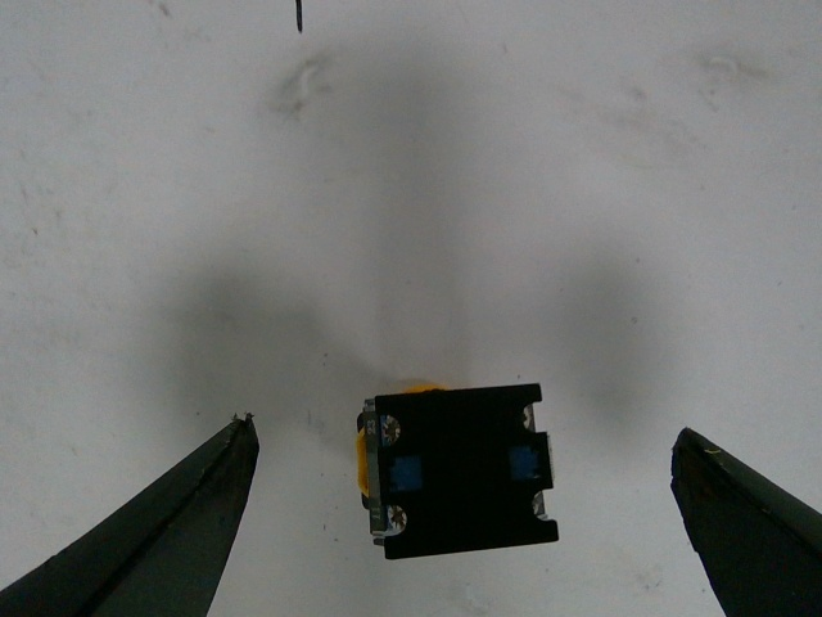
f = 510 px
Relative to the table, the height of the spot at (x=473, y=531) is 7.2 centimeters.
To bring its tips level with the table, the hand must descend 6.8 centimeters.
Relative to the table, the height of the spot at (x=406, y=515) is 7.1 centimeters.
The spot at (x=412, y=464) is 7.2 centimeters above the table.
